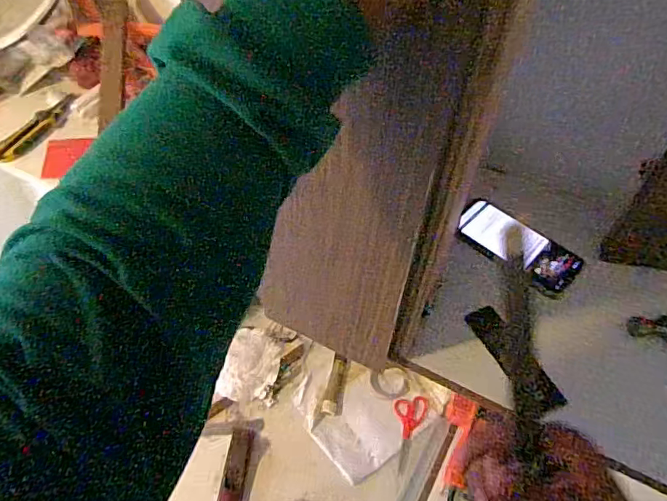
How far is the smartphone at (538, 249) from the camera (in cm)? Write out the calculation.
Opposite edges: (461, 212), (572, 283)
True size across the line of sight ≈ 17.5 cm
Size in pixels = √((572 − 461)² + (283 − 212)²) = 132 px
Focal length ≈ 490 px
Distance = focal length × true size ÷ size in pixels = 490 × 17.5 ÷ 132 = 65.0 cm
